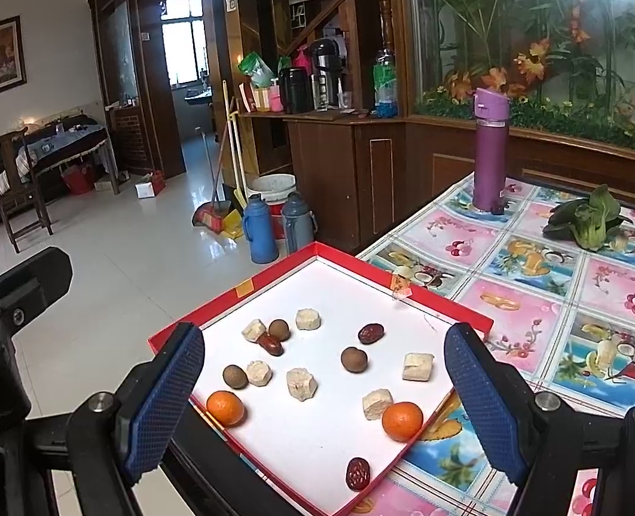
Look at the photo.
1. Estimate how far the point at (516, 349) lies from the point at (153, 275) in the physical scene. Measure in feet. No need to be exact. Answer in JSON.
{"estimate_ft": 6}
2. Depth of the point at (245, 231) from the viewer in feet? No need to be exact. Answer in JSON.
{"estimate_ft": 6}
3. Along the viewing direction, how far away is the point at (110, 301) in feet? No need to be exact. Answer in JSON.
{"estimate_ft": 6}
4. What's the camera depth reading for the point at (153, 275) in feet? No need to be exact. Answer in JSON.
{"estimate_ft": 6}
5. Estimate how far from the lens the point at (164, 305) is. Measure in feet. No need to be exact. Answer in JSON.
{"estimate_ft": 6}
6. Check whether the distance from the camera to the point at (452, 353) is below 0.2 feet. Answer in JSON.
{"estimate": false}
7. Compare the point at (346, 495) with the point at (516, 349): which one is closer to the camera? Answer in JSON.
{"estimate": "point at (346, 495)"}
